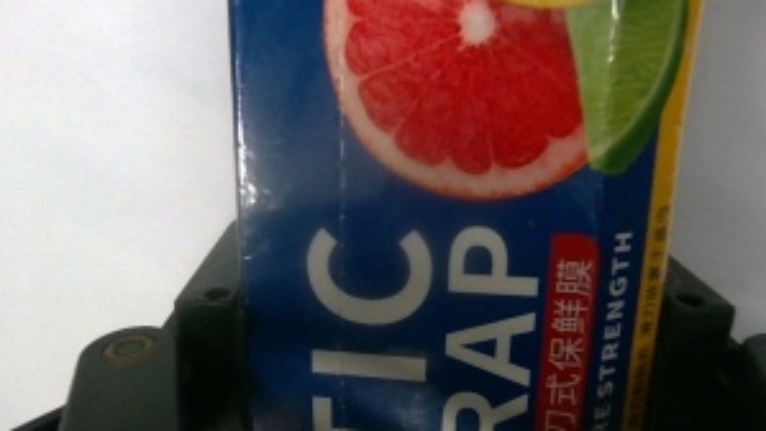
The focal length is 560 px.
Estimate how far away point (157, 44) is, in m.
0.131
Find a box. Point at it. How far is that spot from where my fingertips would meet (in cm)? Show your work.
Where the fingertips would meet: pixel (414, 257), depth ≈ 11.2 cm
Box: pixel (464, 52), depth ≈ 6.1 cm
Ahead = object depth - fingertip depth = 6.1 - 11.2 = -5.1 cm
Right of the fingertips ≈ 0.2 cm
Down from the fingertips ≈ -2.6 cm
Total distance = √(ahead² + right² + down²) = √((-5.1)² + 0.2² + (-2.6)²) = 5.7 cm
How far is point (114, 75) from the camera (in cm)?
13.6
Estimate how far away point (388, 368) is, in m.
0.072
